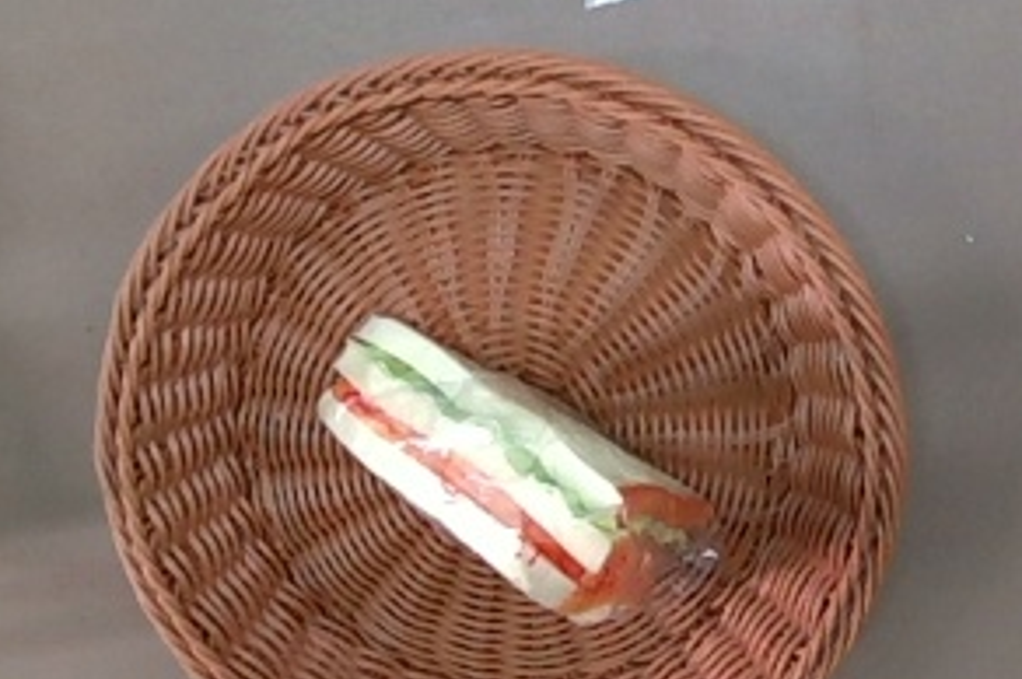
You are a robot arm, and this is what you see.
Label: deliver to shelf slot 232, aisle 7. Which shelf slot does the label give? Slot 232
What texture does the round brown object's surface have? A woven texture
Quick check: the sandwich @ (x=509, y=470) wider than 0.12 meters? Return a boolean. false
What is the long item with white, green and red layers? It is a wrapped sandwich.
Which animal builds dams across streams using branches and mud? The beaver builds dams from branches and mud.
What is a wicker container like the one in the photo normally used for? It is normally used for holding or carrying things such as food.
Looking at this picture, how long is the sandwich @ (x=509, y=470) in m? about 0.149 meters
